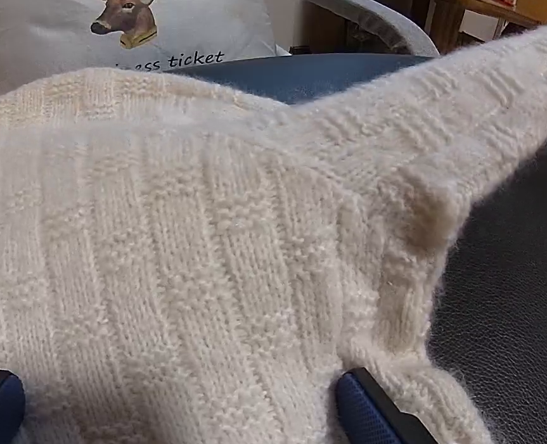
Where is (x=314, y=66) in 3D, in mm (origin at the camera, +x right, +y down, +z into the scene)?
(36, -120, 287)

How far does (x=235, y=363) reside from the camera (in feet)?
0.34

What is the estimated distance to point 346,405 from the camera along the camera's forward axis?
99mm

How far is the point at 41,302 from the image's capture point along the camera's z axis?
0.10 metres

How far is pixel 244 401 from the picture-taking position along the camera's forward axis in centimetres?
9.7

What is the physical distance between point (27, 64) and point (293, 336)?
0.59m

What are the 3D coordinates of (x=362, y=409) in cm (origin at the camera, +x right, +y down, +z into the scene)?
(2.5, 4.7, 9.2)

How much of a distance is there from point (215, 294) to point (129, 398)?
0.04 m

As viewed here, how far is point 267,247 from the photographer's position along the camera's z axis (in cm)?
12.5

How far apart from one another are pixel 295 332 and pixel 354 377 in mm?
23

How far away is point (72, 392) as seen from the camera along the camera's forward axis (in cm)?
9.0

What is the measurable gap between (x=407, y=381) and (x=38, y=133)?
180mm

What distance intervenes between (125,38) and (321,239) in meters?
0.55

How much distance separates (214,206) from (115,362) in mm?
61

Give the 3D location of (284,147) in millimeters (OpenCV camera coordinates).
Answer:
(5, -29, 151)

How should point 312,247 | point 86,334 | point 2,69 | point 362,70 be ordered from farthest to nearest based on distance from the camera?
point 2,69
point 362,70
point 312,247
point 86,334

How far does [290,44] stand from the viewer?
1231 mm

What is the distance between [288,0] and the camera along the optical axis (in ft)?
3.62

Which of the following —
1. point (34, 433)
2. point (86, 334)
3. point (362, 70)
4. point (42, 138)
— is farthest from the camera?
point (362, 70)

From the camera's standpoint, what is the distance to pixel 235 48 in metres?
0.63

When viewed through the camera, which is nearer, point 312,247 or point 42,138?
point 312,247

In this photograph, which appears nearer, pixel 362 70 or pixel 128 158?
pixel 128 158

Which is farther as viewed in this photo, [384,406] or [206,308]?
[206,308]
